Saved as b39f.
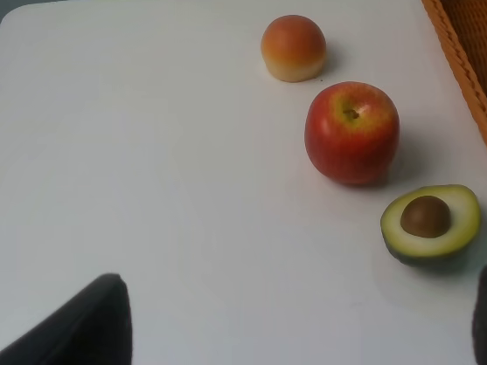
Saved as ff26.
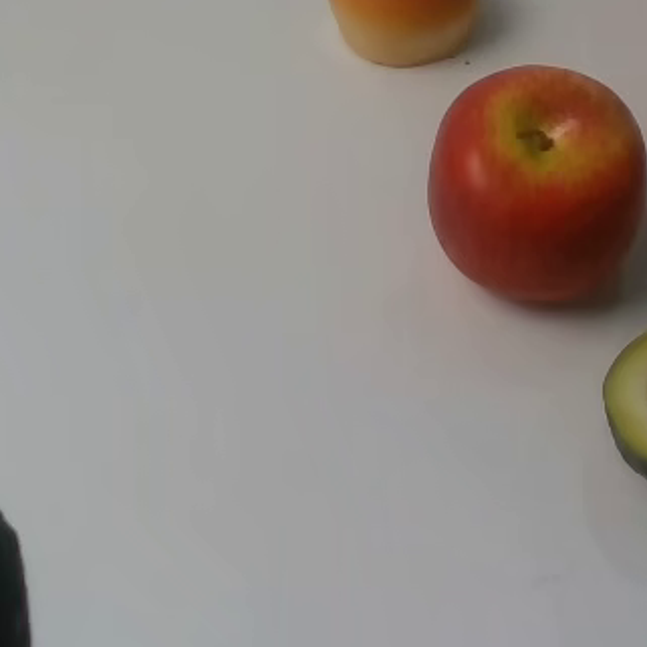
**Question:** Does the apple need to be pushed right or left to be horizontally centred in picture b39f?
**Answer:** Left.

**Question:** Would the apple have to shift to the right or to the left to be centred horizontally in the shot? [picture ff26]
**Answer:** Left.

